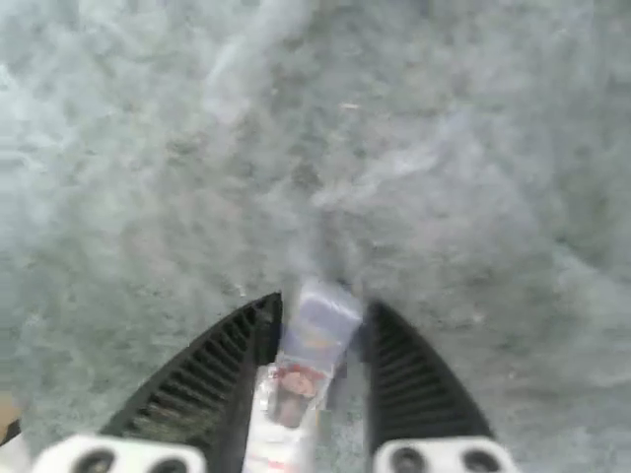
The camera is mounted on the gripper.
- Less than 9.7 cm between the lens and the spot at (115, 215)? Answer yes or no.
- No.
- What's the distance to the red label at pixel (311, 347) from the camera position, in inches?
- 4.6 in.
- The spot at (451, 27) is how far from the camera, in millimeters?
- 105 mm.
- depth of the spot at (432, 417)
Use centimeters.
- 8.8 cm.
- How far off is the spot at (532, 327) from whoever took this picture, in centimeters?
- 11.6 cm.
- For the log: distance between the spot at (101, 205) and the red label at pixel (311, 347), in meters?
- 0.072 m.
